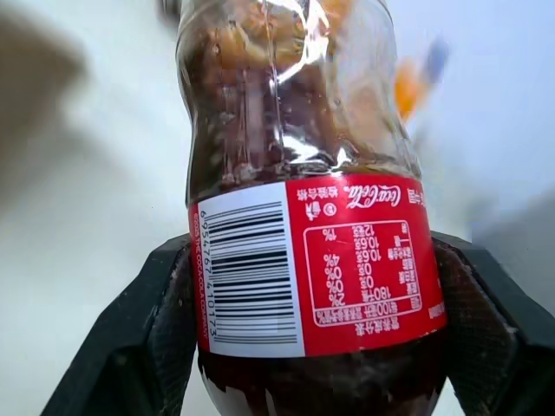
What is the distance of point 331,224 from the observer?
0.064 meters

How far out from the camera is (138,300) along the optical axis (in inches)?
2.59

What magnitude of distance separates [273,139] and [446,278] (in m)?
0.049

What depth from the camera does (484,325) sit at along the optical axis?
0.064 metres

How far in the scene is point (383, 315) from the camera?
6.4 centimetres

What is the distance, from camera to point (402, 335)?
6.4 centimetres

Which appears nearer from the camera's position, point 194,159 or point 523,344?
point 523,344

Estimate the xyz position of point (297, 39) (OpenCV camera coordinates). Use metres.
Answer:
(0.005, -0.039, 0.079)

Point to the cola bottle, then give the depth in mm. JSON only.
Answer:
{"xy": [303, 217], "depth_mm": 65}

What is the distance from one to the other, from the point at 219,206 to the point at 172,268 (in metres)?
0.018

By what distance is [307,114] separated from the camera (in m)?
0.073

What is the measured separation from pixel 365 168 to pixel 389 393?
43 mm

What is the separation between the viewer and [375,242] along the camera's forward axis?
0.215 ft

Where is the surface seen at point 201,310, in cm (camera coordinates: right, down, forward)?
(-1.6, 2.2, 7.5)

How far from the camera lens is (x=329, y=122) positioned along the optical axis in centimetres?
7.3
